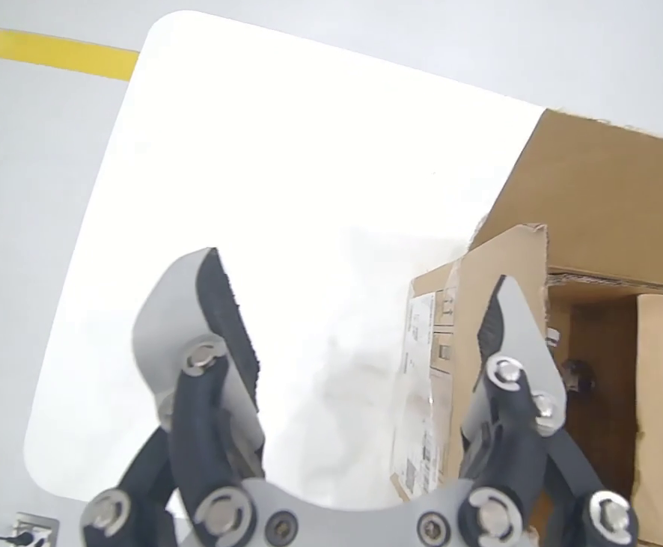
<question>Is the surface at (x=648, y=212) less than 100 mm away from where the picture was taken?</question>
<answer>No</answer>
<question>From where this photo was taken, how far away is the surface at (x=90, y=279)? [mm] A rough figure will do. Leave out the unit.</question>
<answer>413</answer>
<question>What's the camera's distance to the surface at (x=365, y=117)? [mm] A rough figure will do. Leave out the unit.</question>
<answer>466</answer>
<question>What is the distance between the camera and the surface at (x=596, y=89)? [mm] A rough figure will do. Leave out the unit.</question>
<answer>1212</answer>
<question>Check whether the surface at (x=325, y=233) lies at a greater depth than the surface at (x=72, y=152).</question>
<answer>No</answer>
